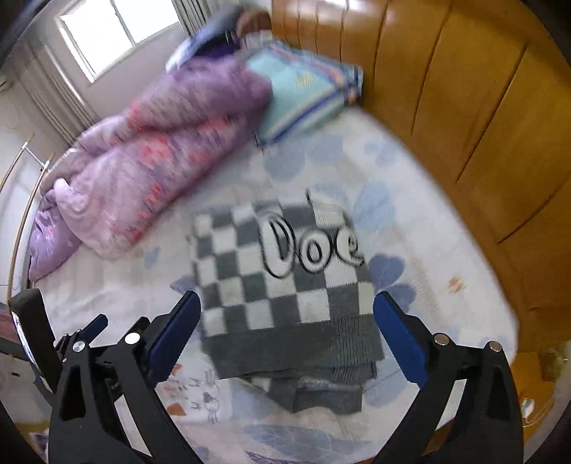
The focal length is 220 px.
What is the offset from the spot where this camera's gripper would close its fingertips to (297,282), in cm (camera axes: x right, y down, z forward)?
(1.8, 4.2, 20.6)

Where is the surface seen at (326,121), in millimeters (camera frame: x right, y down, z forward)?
(131, -350, 629)

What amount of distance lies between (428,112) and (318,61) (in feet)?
1.636

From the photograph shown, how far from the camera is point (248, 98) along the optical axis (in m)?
0.523

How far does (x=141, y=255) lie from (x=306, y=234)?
21.25 inches

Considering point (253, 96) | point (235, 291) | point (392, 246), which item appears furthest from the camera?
point (253, 96)

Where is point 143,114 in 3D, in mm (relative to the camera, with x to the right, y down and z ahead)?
(-419, -348, 484)

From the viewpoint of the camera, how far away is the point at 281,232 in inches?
14.35

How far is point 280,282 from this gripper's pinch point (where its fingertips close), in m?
0.219

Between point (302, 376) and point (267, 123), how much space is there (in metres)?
0.676

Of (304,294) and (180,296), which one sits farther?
(180,296)

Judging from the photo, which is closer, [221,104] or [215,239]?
[215,239]

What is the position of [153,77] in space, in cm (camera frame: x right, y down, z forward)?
(-171.5, -202.1, 194.8)

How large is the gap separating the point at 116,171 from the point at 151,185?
0.222 m

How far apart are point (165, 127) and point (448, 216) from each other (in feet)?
2.642

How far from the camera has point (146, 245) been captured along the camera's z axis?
0.590 metres

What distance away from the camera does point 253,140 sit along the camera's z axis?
2.206 feet

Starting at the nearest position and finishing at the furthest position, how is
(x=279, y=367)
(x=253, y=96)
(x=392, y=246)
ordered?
(x=279, y=367) < (x=392, y=246) < (x=253, y=96)

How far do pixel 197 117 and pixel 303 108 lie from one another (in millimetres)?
315

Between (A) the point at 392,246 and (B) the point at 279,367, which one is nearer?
(B) the point at 279,367

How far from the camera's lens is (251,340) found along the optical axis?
322mm

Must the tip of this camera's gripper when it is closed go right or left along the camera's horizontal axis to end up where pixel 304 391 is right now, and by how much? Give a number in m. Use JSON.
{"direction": "right", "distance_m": 0.029}

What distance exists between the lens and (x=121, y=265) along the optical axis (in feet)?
1.904

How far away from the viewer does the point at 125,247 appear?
58.8 centimetres

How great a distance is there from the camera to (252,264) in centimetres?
36.9

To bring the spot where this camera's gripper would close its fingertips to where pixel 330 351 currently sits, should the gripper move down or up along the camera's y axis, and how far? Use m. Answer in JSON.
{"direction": "down", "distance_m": 0.141}

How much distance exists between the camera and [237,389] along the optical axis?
0.378 meters
